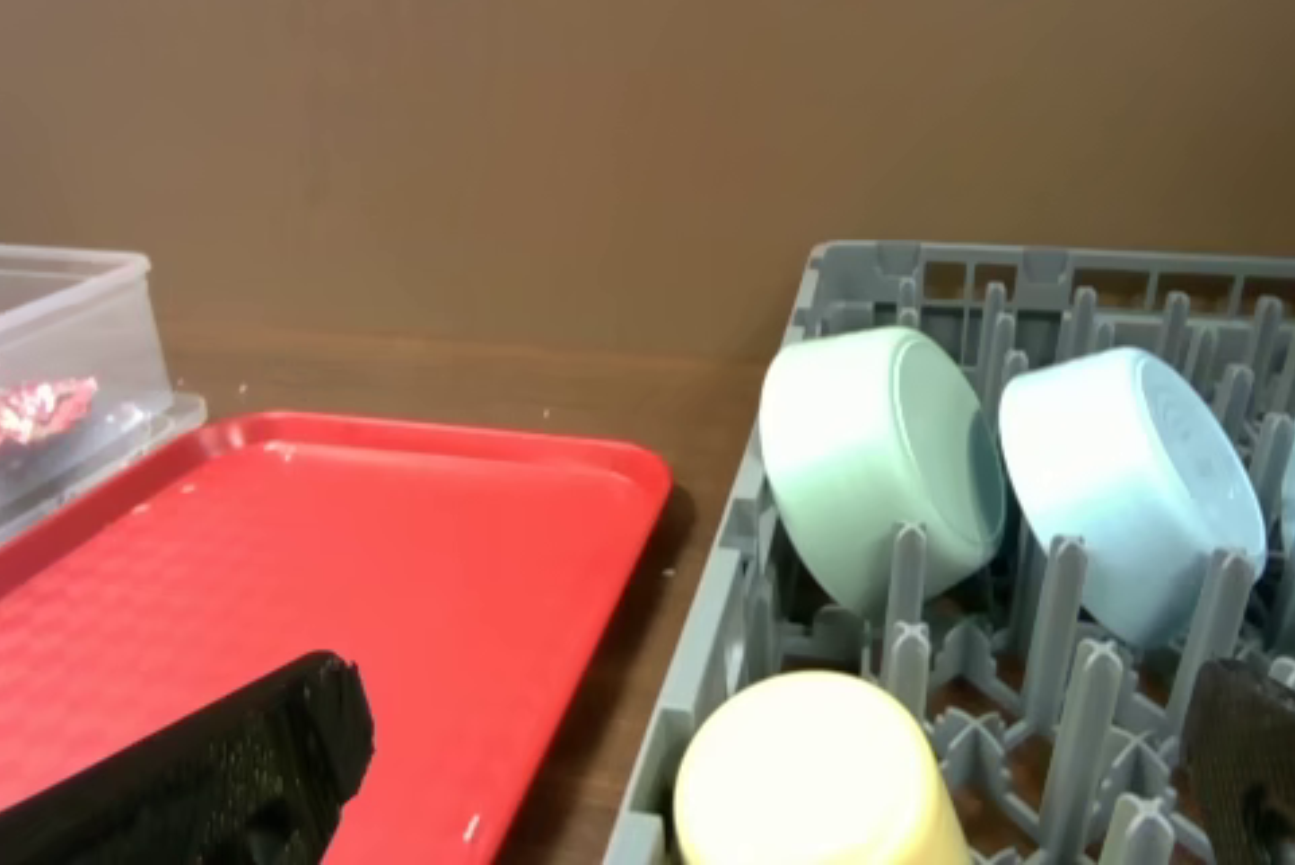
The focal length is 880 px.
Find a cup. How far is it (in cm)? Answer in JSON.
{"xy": [1124, 464], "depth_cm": 30.0}
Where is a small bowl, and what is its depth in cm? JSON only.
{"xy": [873, 429], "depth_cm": 30.5}
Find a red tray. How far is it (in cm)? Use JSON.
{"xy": [413, 545], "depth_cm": 43.7}
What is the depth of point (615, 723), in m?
0.337
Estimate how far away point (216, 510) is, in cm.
46.4
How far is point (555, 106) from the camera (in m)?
0.597
